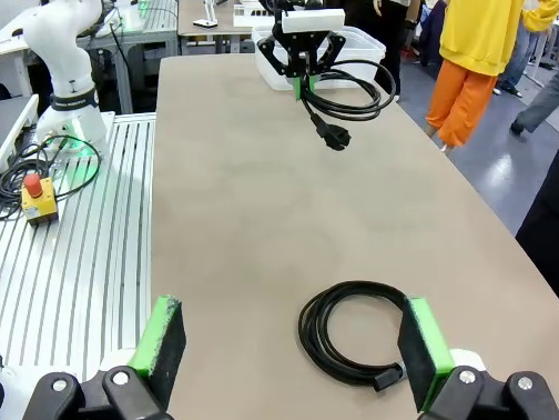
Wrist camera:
quick check: the spot at pixel (78, 191) or the spot at pixel (7, 243) closer to cam? the spot at pixel (7, 243)
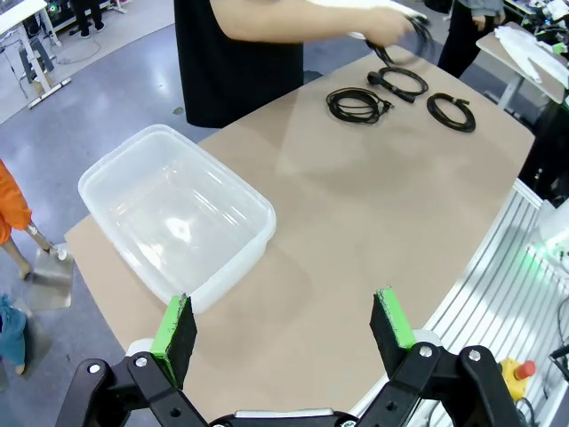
quick check: the spot at pixel (180, 130) or the spot at pixel (341, 57) closer to cam? the spot at pixel (180, 130)
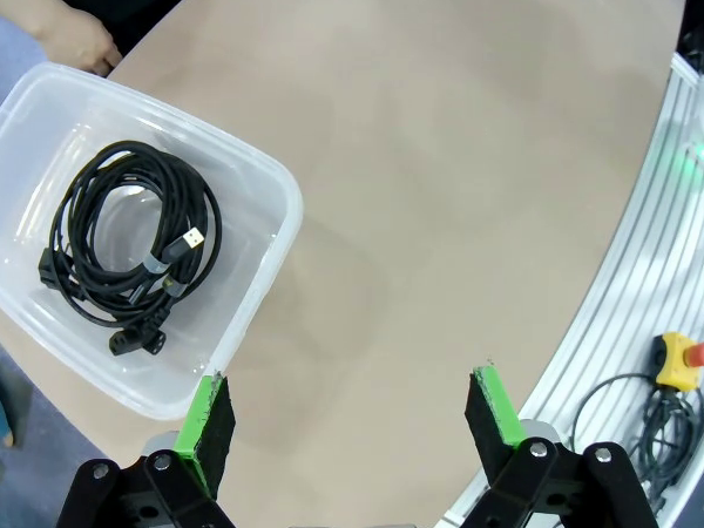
quick check: the spot at pixel (343, 102) or the spot at pixel (643, 227) closer to cam? the spot at pixel (343, 102)
